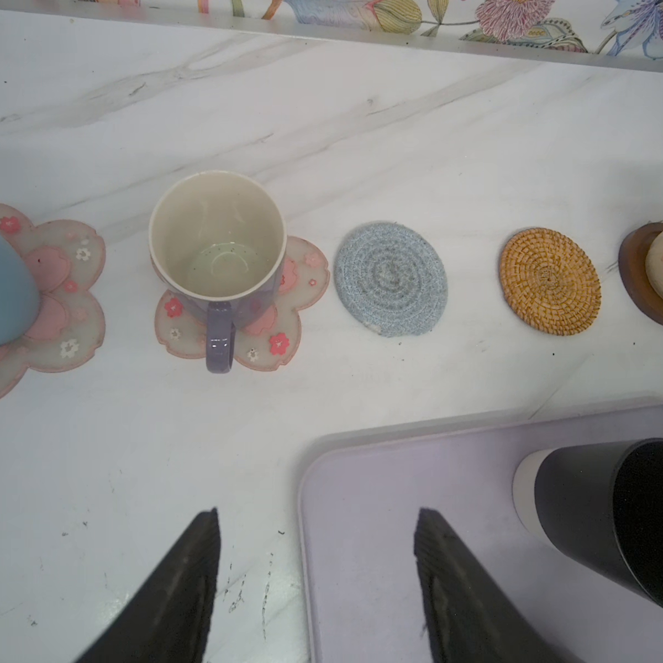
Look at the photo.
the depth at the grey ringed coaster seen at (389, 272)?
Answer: About 34.4 centimeters
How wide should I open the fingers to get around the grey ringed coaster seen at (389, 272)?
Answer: About 10.6 centimeters
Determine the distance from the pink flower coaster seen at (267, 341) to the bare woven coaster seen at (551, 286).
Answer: About 28.3 centimeters
